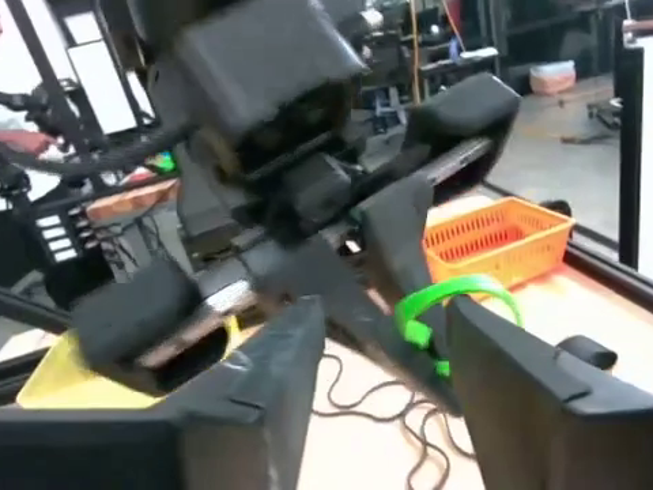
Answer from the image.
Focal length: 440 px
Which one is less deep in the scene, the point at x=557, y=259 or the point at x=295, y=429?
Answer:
Going with the point at x=295, y=429.
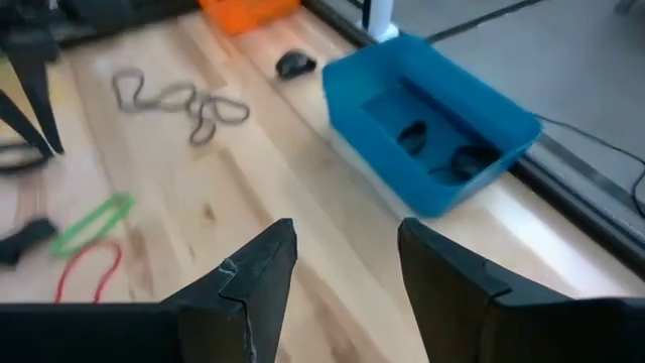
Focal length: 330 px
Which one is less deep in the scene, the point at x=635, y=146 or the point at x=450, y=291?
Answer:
Going with the point at x=450, y=291.
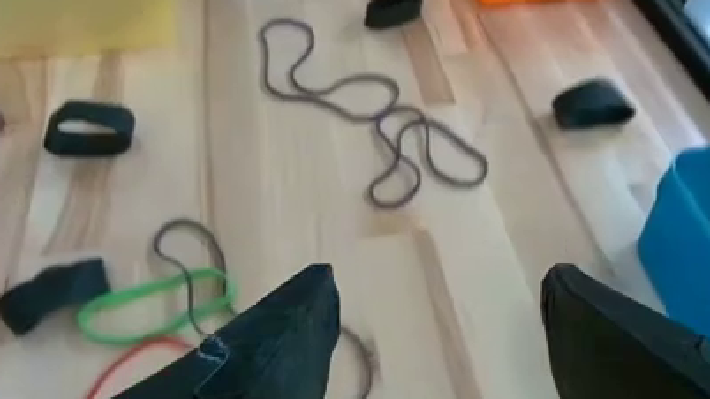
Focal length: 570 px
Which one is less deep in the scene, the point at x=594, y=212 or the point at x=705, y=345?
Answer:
Going with the point at x=705, y=345.
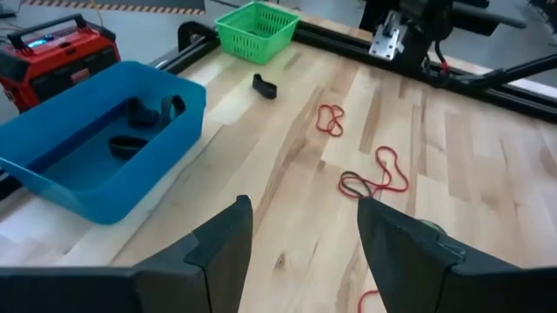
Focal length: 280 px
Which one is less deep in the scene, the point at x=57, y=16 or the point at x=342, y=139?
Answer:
Going with the point at x=342, y=139.
